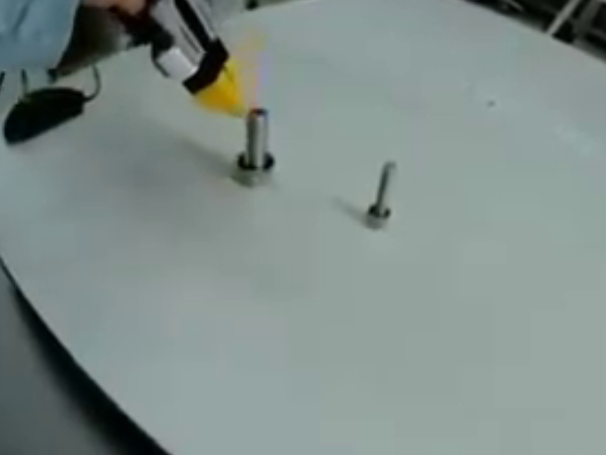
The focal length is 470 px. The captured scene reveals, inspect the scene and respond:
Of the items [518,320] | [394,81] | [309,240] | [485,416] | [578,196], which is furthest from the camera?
[394,81]

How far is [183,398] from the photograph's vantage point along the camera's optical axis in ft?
0.898

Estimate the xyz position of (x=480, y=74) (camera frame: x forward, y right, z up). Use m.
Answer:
(0.699, 0.276, 0.258)

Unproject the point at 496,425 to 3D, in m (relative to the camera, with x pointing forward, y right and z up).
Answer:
(0.260, 0.116, -0.128)

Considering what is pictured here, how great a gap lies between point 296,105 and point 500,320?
348 mm

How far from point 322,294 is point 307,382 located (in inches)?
2.90

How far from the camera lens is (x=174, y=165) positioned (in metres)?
0.445

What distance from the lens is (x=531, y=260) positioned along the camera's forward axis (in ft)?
1.233

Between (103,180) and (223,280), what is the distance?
7.08 inches

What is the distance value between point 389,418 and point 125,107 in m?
0.454

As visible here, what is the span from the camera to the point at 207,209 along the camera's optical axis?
0.402m

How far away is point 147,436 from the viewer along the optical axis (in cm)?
25.5

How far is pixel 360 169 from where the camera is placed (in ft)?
1.504

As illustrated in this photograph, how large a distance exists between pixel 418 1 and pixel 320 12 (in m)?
0.335

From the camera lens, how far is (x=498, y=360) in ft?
0.977

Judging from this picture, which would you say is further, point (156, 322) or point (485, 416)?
point (156, 322)

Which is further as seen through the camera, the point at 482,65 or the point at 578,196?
the point at 482,65

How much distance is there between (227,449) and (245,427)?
0.060ft

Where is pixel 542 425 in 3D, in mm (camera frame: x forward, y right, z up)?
(258, 150, -133)

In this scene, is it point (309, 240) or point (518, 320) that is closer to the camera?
point (518, 320)

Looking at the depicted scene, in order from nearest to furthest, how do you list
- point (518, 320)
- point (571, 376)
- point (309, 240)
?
point (571, 376), point (518, 320), point (309, 240)

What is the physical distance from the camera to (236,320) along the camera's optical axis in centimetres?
31.8

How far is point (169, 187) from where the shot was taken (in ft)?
1.379
